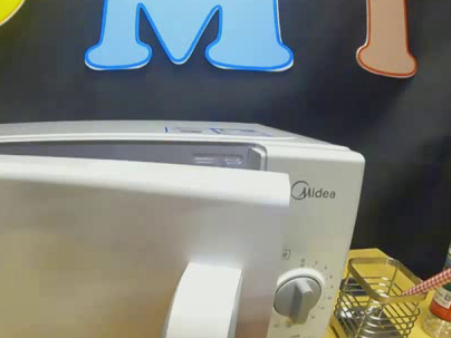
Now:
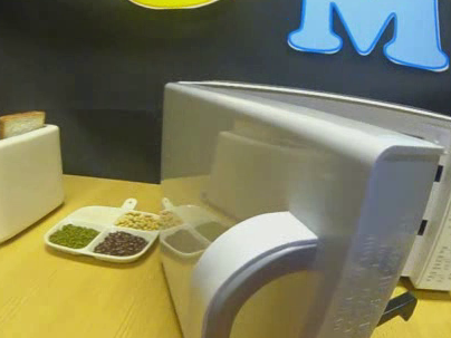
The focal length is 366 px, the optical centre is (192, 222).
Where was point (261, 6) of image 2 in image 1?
[60, 21]
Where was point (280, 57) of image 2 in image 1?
[79, 81]
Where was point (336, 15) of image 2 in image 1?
[144, 19]
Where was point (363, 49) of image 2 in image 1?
[178, 57]
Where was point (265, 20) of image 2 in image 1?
[62, 38]
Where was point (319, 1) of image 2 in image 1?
[124, 5]
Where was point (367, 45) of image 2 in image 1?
[184, 50]
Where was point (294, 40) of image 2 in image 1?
[92, 58]
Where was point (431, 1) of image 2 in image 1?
out of view
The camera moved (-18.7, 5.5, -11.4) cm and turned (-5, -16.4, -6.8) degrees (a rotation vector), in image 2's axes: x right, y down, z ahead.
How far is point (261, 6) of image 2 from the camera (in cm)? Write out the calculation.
Same point in image 1: (60, 21)
Lens distortion: too large to triangulate
Estimated depth ≈ 62.8 cm
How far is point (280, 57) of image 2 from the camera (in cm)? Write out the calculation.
Same point in image 1: (79, 81)
Lens distortion: too large to triangulate
Estimated depth ≈ 67.2 cm
